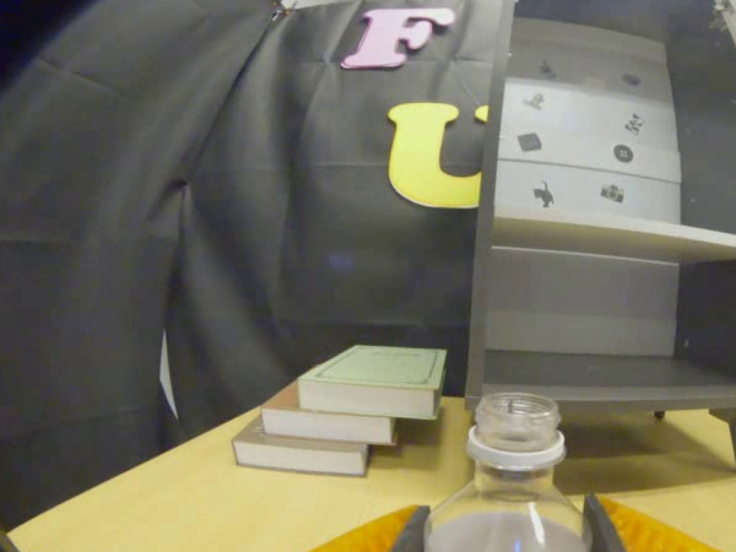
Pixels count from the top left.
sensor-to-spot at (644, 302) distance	22 inches
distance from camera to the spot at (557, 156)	25 inches
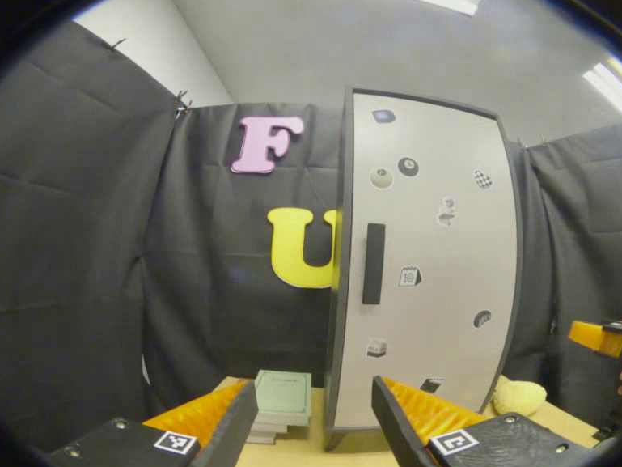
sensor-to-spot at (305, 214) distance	38 inches
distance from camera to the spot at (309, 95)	95 inches
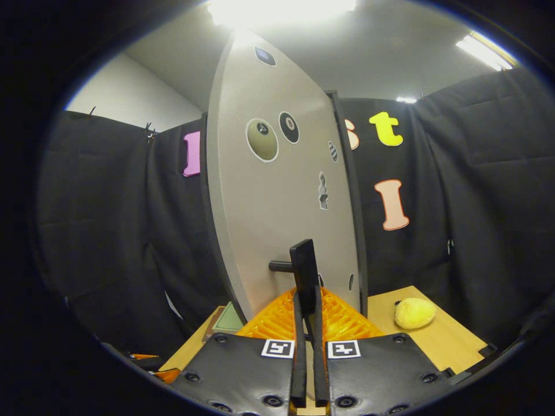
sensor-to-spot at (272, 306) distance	4 inches
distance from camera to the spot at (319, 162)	10 inches
